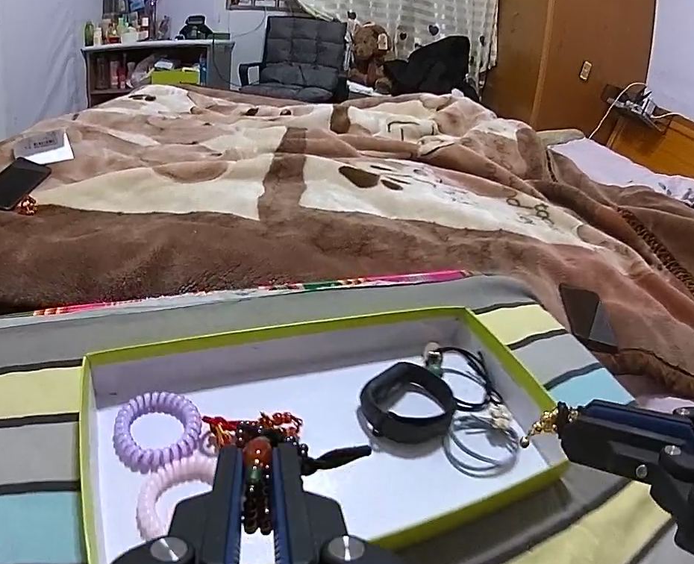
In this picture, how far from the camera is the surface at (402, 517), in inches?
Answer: Somewhere near 8.7 in.
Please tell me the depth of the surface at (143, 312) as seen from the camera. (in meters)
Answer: The camera is 0.331 m from the surface at (143, 312).
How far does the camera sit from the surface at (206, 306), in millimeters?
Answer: Around 351 mm.
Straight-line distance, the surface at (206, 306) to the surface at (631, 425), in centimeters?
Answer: Somewhere around 30.4 cm.
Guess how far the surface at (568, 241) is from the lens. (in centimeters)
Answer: Somewhere near 81.5 cm.
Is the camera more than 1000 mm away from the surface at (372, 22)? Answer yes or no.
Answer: yes
